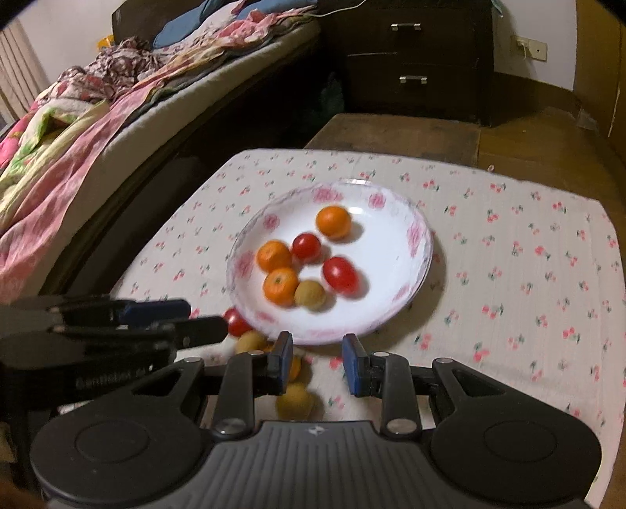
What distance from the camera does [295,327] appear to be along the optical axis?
0.771 ft

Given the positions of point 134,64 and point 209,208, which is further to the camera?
point 134,64

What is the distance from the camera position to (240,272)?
27.0 centimetres

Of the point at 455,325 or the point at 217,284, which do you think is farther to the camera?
the point at 217,284

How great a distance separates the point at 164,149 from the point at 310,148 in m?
0.251

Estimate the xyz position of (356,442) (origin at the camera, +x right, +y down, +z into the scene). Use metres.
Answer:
(0.008, 0.034, 0.051)

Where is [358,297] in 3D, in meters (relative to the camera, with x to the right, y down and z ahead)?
(0.036, 0.022, 0.248)

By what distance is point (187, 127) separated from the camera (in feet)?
1.467

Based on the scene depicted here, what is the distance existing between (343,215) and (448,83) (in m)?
0.854

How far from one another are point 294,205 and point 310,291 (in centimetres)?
11.9

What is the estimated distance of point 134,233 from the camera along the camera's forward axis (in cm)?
38.8

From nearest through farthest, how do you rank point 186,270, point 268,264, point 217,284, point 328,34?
point 268,264 < point 217,284 < point 186,270 < point 328,34

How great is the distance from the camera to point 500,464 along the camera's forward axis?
3.8cm

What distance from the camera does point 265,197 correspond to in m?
0.379

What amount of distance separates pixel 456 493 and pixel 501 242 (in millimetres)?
273

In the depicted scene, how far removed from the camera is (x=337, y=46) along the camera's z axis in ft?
2.570

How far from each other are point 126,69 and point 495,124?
142.8 centimetres

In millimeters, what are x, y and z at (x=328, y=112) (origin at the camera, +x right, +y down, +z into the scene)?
(46, -554, 908)

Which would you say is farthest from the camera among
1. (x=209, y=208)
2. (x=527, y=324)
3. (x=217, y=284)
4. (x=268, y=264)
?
(x=209, y=208)

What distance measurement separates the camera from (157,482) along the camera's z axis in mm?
34

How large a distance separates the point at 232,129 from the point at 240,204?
0.271 meters

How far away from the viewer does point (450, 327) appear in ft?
0.708
